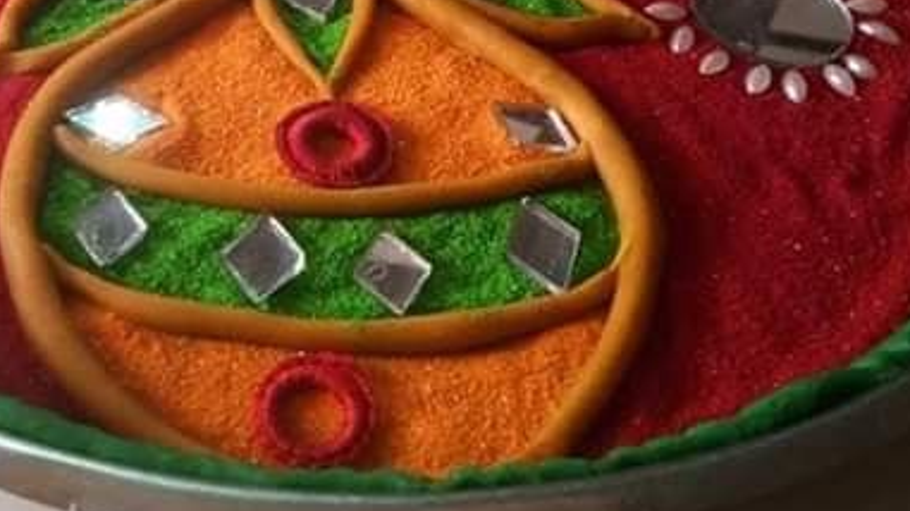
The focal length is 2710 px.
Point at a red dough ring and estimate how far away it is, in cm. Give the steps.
Pixel: (335, 144)
Opposite edges: (278, 134), (392, 154)
Span in pixels = sqrt((392 - 278)^2 + (154 - 134)^2) = 116 px
True span ≈ 2.0 cm
Depth = focal length * true span / span in pixels = 2710 * 2.0 / 116 = 46.7 cm
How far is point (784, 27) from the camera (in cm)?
49.7
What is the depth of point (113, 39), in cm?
48.6
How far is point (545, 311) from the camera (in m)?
0.44
